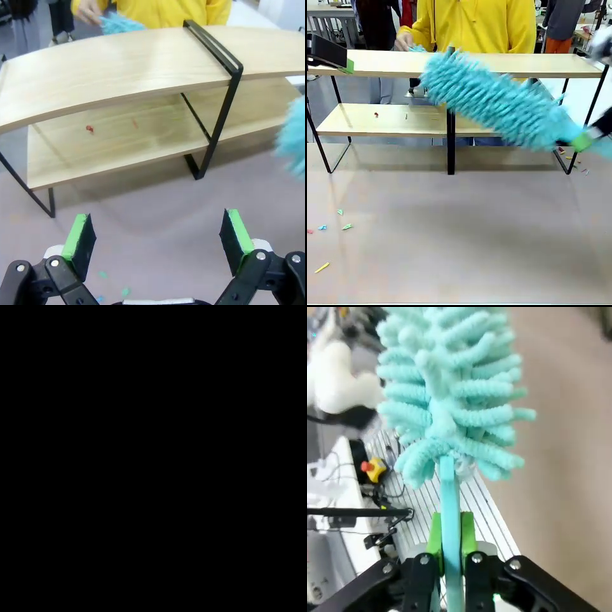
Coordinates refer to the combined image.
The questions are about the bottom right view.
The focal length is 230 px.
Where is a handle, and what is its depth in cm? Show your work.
Pixel: (450, 497)
Edge pixels: (441, 534), (461, 533)
Size in the image = sqrt((461 - 441)^2 + (534 - 533)^2) = 20 px
Real size: about 1.0 cm
Depth = focal length * real size / size in the image = 230 * 1.0 / 20 = 11.5 cm
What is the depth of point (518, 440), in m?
0.47
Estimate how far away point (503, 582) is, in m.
0.09
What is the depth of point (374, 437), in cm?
103.9
